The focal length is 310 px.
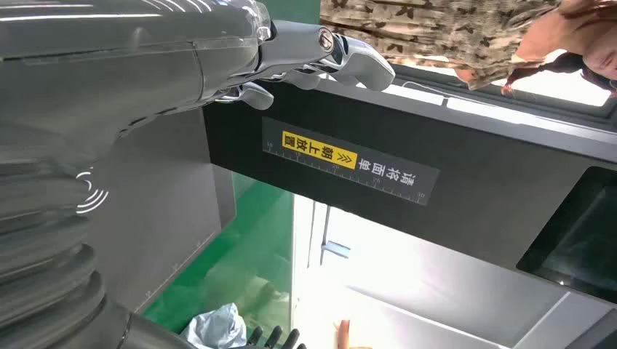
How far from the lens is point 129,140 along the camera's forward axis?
0.991ft
